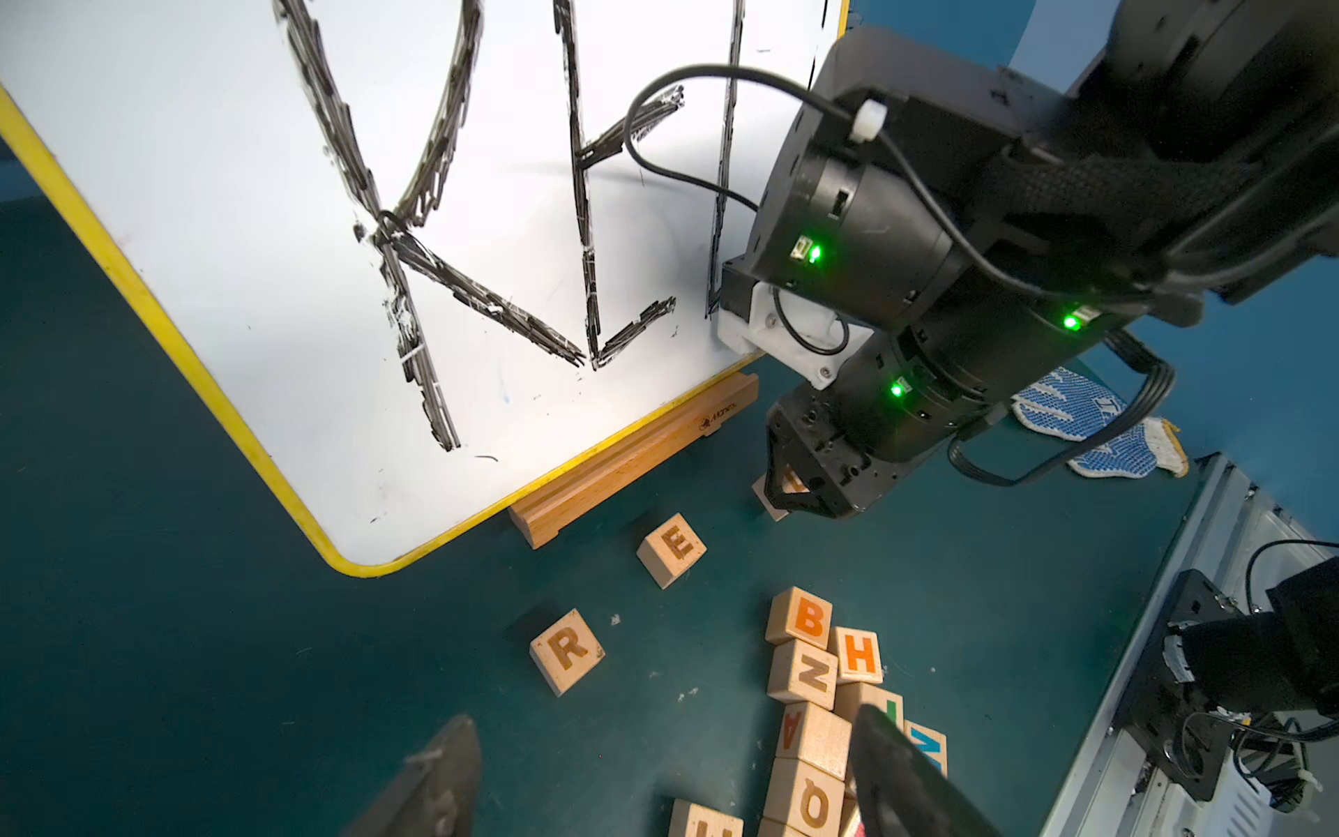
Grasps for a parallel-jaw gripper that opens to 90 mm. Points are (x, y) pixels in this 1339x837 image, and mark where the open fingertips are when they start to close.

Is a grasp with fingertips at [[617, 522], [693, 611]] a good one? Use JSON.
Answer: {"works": true}

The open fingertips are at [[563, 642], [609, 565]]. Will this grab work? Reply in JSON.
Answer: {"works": false, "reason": "misses"}

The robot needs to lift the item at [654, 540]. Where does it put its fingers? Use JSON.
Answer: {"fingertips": [[646, 527], [686, 584]]}

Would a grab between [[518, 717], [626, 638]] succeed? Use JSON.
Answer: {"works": true}

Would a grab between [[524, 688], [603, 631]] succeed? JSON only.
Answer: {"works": true}

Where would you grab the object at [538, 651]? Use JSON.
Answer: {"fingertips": [[524, 688], [600, 624]]}

